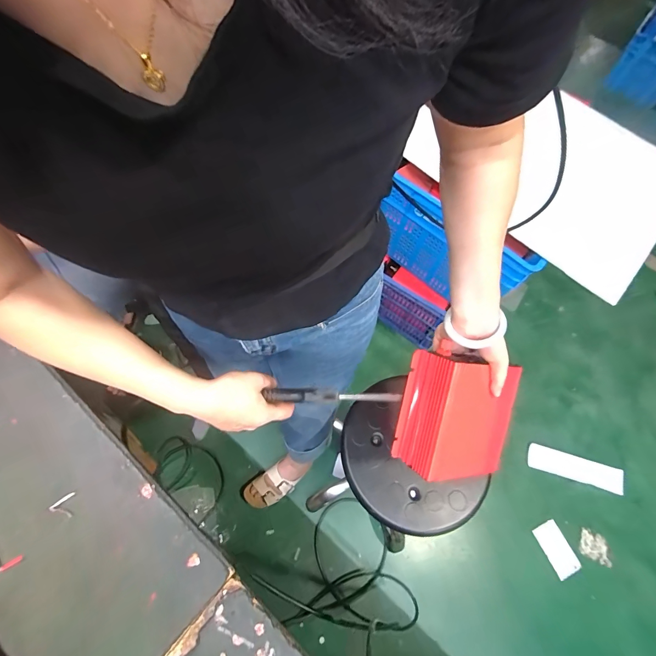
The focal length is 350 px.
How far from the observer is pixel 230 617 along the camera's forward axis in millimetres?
397

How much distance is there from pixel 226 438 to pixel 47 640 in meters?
0.77

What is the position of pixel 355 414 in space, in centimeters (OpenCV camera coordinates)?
(6.1, 18.9, 75.7)

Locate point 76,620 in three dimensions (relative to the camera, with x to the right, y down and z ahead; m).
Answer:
(-0.278, 0.325, 0.384)

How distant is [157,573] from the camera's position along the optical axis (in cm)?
40.8

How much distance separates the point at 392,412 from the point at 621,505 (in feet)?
3.17

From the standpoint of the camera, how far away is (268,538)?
40.04 inches

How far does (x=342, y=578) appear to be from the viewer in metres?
0.99

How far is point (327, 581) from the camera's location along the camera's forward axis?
98.5cm

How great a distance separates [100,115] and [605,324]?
1790 mm

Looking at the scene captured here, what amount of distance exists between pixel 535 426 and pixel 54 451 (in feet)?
4.40

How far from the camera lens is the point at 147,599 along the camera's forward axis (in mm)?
395

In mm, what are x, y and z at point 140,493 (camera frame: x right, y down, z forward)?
(-241, 213, 447)

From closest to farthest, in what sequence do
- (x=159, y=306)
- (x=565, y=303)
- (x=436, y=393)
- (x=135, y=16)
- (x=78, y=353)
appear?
(x=135, y=16) → (x=78, y=353) → (x=159, y=306) → (x=436, y=393) → (x=565, y=303)

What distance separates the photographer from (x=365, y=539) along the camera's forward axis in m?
1.04

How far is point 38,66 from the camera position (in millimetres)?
140

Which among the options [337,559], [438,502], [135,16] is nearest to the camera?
[135,16]

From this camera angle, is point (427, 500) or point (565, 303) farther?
point (565, 303)

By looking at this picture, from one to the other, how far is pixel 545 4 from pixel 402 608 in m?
1.21

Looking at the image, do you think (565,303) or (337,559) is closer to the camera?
(337,559)

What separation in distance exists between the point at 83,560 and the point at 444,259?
95.7 centimetres

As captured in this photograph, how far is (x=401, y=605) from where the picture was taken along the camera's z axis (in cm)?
94.6
